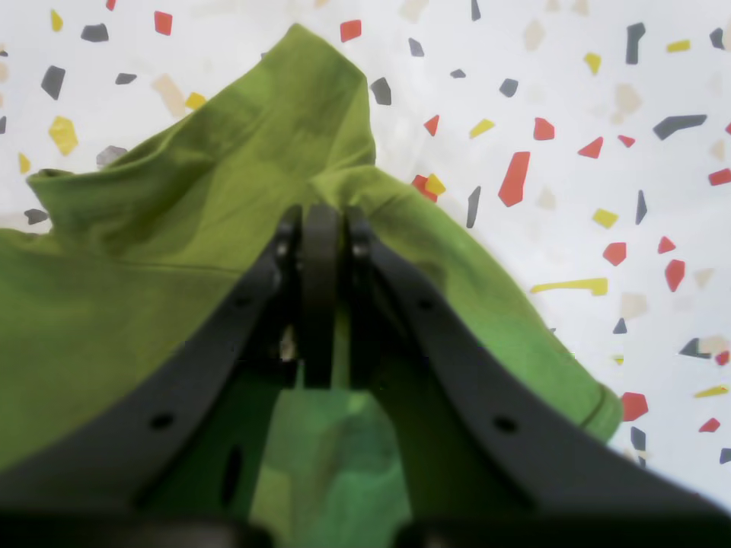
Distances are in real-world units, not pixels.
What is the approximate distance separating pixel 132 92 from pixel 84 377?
0.112 m

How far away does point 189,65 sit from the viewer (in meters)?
0.158

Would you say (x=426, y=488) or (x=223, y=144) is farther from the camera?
(x=223, y=144)

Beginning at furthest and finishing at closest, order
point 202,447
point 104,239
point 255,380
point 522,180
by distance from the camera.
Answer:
1. point 522,180
2. point 104,239
3. point 255,380
4. point 202,447

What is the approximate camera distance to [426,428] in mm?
73

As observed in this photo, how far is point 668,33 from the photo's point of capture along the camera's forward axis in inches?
6.45

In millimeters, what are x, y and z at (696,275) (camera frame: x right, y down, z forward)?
(128, 1, 173)

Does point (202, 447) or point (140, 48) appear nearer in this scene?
point (202, 447)

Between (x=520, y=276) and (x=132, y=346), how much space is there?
0.151m

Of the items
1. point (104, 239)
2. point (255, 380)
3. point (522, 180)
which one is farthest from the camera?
point (522, 180)

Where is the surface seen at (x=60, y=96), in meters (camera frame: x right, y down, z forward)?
(-0.122, -0.071, 0.157)

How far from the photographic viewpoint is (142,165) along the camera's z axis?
13.4cm

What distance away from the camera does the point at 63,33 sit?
0.508 ft

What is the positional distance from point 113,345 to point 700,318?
0.227 metres

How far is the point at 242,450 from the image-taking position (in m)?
0.074

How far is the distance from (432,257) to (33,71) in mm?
173

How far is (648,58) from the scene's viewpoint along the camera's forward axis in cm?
16.4

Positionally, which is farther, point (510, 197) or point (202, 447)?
point (510, 197)

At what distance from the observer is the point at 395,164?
0.164 metres

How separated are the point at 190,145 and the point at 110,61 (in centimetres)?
6.0

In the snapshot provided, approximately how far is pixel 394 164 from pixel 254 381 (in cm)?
11.3

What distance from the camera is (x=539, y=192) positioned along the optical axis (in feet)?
0.550

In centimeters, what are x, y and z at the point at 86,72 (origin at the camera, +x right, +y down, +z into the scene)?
(-11.1, -8.0, 15.6)
